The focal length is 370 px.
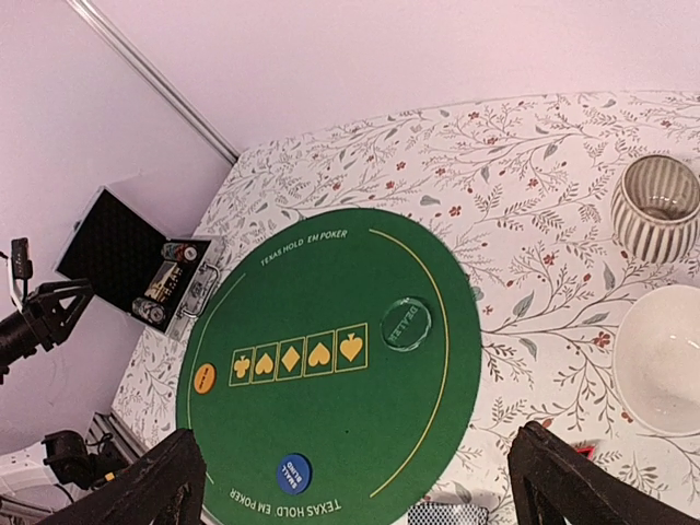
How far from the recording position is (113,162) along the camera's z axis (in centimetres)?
69.1

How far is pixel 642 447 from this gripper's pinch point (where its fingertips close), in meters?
0.296

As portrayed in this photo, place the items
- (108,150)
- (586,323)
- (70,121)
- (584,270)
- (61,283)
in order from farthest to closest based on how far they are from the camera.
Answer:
(108,150) → (70,121) → (61,283) → (584,270) → (586,323)

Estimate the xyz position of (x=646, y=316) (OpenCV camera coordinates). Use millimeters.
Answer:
(242, 46, 238)

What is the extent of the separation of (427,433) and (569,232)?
0.859ft

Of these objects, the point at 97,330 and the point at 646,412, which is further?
the point at 97,330

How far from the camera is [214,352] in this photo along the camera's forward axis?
552 mm

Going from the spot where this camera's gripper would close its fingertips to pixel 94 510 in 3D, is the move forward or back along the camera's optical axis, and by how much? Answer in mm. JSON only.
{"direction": "back", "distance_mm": 43}

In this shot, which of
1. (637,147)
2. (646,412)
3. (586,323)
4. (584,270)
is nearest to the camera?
(646,412)

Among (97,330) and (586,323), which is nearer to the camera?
(586,323)

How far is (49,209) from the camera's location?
0.582 meters

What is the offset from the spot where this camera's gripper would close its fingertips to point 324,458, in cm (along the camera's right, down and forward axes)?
(-3.2, 16.5, 27.6)

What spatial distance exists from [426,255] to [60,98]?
0.785 metres

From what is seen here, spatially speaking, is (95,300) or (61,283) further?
(95,300)

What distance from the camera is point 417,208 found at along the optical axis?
49.9cm

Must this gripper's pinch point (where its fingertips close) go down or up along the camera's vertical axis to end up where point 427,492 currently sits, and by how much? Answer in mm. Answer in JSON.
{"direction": "down", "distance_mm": 165}

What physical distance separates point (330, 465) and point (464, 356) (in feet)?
0.605

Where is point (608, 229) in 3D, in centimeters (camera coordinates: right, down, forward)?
(27.9, -3.4, 33.8)

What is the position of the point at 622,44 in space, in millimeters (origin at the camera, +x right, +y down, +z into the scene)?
(367, -293, 353)

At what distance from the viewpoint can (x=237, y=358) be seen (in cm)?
51.8

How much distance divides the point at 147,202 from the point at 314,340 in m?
0.577

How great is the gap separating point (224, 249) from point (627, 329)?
66.0 centimetres

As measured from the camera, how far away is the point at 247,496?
0.384 m

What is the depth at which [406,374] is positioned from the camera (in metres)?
0.379

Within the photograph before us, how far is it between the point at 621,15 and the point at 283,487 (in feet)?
2.349

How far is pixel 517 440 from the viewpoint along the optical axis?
0.307 ft

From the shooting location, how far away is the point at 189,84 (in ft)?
2.435
